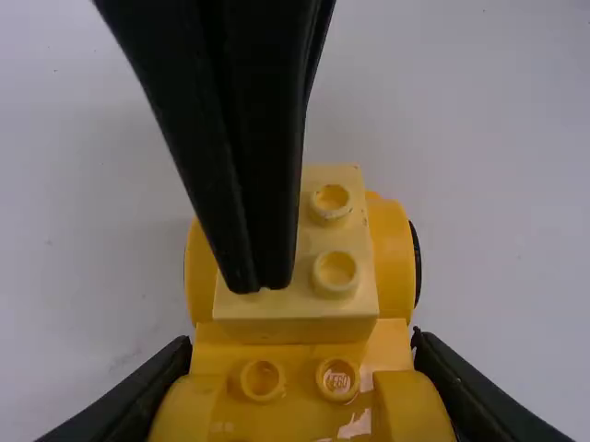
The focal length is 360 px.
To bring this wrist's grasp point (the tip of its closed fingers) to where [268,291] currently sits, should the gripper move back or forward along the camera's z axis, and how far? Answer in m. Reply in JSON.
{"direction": "back", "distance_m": 0.023}

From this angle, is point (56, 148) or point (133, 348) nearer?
point (133, 348)

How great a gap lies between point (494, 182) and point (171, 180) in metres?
0.126

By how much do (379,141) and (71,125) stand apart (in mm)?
138

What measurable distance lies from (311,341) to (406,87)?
140mm

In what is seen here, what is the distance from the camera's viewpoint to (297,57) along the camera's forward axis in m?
0.044

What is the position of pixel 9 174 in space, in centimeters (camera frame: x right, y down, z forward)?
(-11.9, -2.0, 14.5)

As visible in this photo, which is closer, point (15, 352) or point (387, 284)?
point (387, 284)

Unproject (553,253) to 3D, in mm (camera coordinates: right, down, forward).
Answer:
(85, 10, 121)

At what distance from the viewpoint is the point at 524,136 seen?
15.2cm

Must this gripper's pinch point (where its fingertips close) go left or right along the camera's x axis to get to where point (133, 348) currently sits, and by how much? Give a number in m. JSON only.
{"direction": "left", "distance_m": 0.050}

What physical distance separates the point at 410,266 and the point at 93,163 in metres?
0.133

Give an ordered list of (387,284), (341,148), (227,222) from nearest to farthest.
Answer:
(227,222) < (387,284) < (341,148)

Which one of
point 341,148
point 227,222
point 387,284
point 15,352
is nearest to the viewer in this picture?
point 227,222

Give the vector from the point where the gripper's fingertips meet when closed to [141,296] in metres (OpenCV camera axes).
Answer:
(-0.052, -0.012, 0.020)

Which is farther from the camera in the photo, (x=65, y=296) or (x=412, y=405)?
(x=65, y=296)

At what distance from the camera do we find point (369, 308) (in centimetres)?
7.1

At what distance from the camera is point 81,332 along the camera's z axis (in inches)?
4.25

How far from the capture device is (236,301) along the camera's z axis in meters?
0.072

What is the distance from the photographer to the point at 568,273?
0.116 meters

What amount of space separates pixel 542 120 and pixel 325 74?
0.101 metres

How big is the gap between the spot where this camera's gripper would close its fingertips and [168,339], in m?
0.042

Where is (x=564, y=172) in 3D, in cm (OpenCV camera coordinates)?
(10.3, -2.1, 14.1)

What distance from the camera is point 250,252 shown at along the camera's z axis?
0.063 metres

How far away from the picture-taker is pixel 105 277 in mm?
118

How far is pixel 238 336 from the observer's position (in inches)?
3.04

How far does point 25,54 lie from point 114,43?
0.047m
